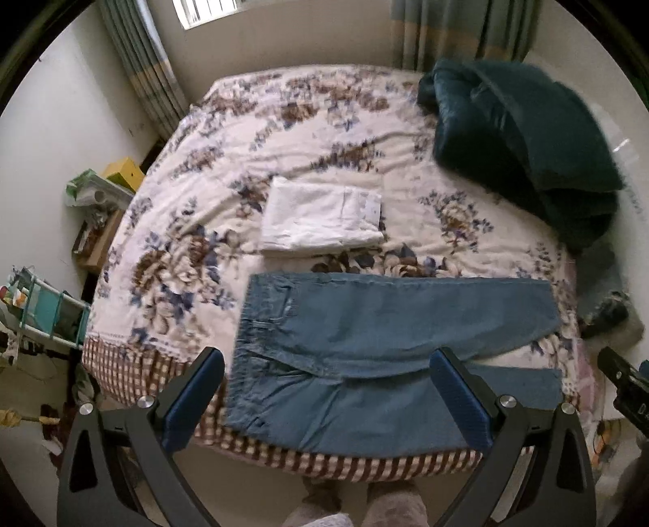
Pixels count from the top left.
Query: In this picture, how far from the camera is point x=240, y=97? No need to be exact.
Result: ~114 centimetres
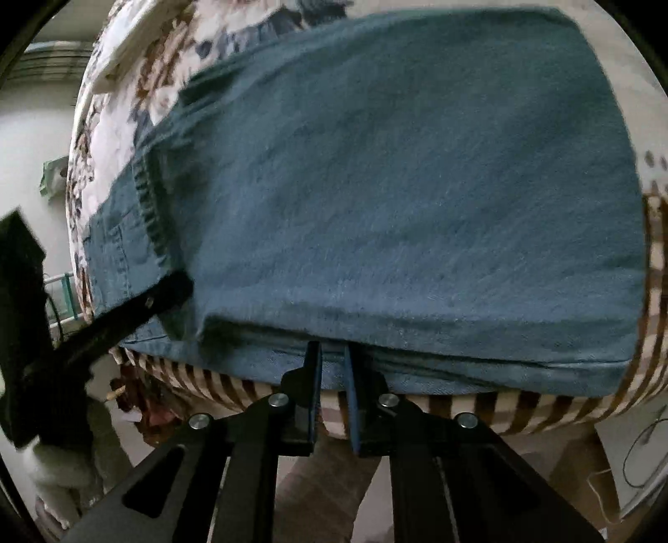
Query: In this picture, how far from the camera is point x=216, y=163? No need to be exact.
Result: ~14 centimetres
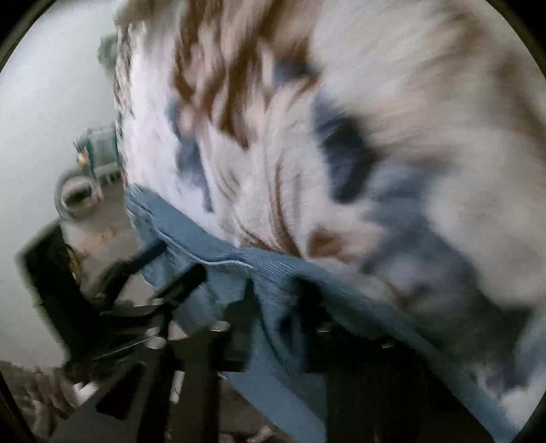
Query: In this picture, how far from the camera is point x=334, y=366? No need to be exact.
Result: ~6 centimetres
